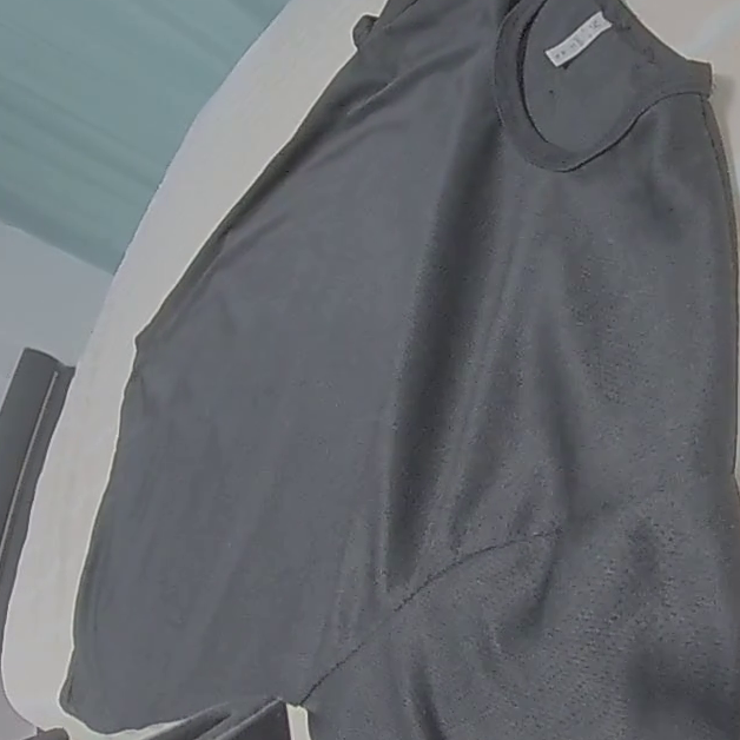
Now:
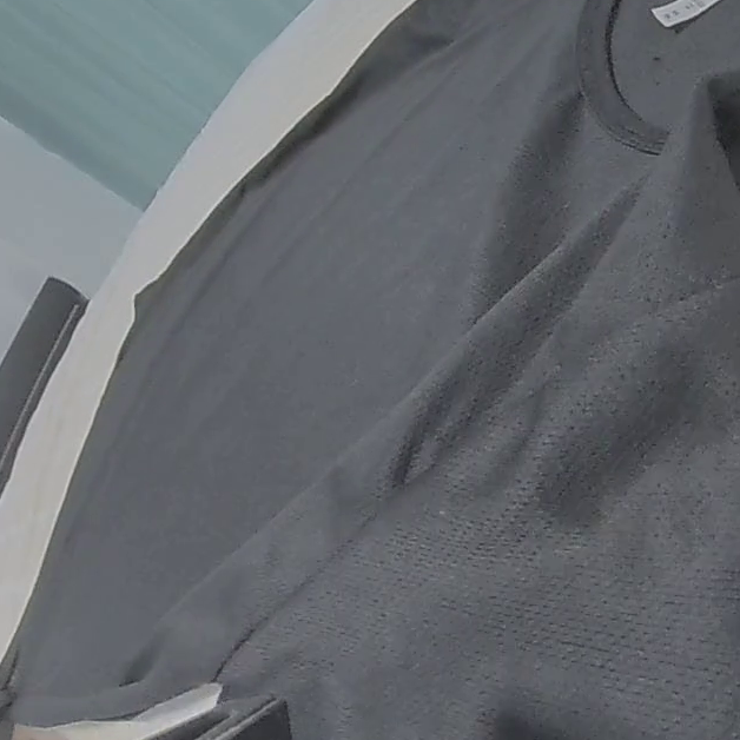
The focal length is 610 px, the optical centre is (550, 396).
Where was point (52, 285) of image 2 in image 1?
[30, 356]
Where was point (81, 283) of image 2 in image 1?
[60, 351]
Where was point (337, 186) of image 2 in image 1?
[310, 224]
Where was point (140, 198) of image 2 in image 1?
[108, 261]
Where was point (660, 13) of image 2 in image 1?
[551, 53]
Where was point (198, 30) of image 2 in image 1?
[142, 89]
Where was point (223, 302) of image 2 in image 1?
[222, 336]
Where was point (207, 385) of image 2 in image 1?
[222, 407]
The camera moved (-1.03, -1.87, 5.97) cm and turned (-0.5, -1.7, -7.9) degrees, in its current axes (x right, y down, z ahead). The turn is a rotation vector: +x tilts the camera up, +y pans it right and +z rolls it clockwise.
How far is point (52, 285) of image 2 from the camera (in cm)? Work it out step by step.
Same point in image 1: (30, 356)
Lens distortion: too large to triangulate
Depth by eye ≈ 193.8 cm
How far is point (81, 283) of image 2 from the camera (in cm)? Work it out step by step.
Same point in image 1: (60, 351)
Lens distortion: too large to triangulate
Depth by eye ≈ 205.4 cm
